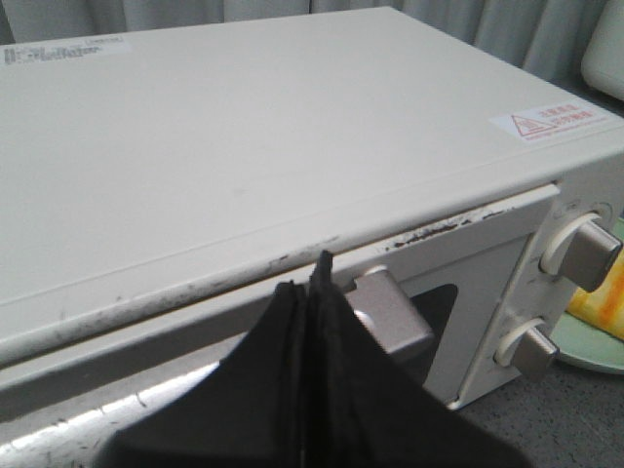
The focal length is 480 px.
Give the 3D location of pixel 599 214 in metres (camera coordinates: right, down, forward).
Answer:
(0.127, 0.001, 0.214)

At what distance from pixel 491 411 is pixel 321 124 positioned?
240 mm

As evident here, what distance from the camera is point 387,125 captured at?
0.656ft

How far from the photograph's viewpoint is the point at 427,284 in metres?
0.18

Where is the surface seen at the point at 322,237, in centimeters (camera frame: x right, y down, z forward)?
(0.3, 0.7, 13.9)

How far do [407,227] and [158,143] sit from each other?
3.81 inches

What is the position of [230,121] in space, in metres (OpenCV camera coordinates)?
(-0.034, -0.037, 0.197)

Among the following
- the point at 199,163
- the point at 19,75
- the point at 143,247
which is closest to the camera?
the point at 143,247

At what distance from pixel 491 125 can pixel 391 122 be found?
4.3cm

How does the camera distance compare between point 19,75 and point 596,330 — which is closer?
point 19,75

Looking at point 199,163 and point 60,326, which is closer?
point 60,326

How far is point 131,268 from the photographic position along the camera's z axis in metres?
0.13

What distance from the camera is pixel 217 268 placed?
12.7 centimetres

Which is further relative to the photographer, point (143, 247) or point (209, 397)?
point (143, 247)

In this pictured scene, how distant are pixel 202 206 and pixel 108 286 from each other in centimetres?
3.9

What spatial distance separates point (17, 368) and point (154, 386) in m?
0.03

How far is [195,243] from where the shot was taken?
0.14 m

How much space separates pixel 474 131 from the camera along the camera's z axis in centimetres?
19.9

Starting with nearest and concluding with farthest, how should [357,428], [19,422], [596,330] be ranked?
[357,428] < [19,422] < [596,330]

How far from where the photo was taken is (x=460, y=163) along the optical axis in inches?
6.96

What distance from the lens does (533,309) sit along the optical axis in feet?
0.83

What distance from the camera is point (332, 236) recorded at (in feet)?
0.46

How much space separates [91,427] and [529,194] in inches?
6.21
